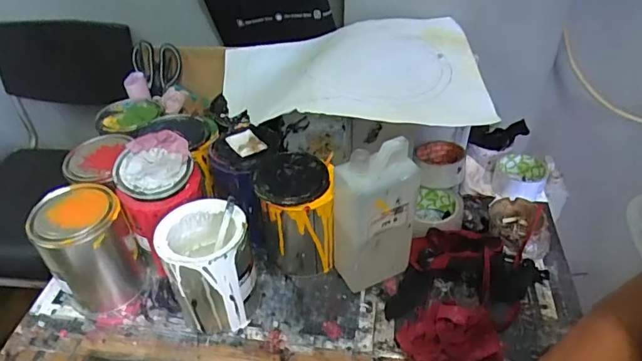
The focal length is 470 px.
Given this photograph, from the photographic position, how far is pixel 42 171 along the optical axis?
0.914 meters

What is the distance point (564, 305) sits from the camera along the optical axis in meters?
0.623

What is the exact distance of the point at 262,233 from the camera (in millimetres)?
700

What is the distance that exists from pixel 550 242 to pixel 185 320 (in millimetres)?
534

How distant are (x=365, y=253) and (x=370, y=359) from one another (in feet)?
0.429

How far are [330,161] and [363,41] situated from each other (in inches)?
8.33

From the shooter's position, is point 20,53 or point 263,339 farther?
point 20,53

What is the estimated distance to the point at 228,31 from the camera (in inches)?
35.49

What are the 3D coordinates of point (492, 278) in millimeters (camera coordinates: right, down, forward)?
(239, 137, 648)

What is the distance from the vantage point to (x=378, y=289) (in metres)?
0.655

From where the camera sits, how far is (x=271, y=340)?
0.602m

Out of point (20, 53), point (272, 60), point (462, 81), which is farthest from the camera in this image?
point (20, 53)

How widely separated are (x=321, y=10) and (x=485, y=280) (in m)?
0.526

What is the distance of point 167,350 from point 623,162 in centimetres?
95.3

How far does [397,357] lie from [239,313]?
20.6 cm

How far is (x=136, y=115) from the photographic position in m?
0.726

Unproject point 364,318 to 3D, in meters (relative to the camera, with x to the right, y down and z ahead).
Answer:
(0.058, 0.184, 0.622)

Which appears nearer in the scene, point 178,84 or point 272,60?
point 272,60

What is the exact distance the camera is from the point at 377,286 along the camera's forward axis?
2.159 ft

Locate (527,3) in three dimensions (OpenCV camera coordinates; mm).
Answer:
(384, -329, 866)

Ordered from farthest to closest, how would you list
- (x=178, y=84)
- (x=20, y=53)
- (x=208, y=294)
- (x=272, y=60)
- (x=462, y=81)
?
(x=20, y=53) → (x=178, y=84) → (x=272, y=60) → (x=462, y=81) → (x=208, y=294)

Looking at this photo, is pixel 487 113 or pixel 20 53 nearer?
pixel 487 113

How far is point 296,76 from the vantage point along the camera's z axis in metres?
0.664
